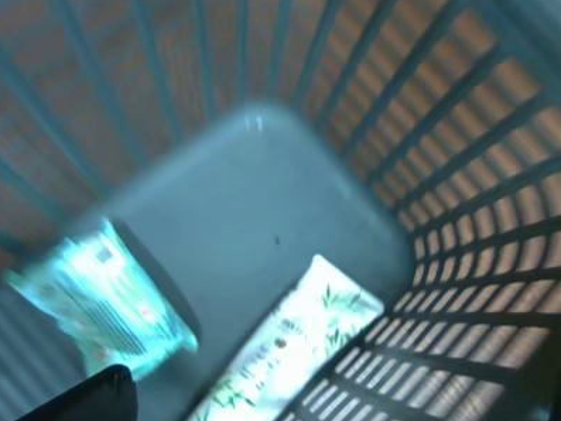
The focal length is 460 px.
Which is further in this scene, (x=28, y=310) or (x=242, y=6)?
(x=28, y=310)

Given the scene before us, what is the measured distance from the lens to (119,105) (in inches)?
12.28

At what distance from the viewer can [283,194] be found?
0.421 meters

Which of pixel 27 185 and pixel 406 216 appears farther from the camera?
pixel 406 216

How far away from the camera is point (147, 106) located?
334mm

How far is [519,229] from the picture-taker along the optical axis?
0.921 feet

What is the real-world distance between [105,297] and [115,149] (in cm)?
11.1

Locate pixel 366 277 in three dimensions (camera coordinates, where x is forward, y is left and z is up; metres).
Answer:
(0.409, -0.079, -0.061)

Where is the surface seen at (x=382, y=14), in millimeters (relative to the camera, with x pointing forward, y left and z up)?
(285, -64, 122)

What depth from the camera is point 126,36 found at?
0.878ft

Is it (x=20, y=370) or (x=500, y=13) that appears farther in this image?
(x=20, y=370)

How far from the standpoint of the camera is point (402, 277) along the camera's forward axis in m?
0.408

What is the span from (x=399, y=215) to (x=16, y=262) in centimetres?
30.9

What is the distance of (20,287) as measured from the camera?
1.141ft

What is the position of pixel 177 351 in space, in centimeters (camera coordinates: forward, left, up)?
(37.8, 8.2, -11.4)

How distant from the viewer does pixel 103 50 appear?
0.264 meters

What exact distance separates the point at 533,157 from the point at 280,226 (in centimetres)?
22.1

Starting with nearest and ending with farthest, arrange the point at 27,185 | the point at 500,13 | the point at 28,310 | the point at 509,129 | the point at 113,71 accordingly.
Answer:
the point at 500,13
the point at 509,129
the point at 113,71
the point at 27,185
the point at 28,310

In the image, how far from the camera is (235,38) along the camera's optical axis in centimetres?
33.8

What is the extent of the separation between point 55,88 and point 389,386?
25.6 centimetres

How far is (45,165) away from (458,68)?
262mm

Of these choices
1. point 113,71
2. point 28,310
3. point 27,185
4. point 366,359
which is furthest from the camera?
point 28,310

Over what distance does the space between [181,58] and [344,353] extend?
25.9cm
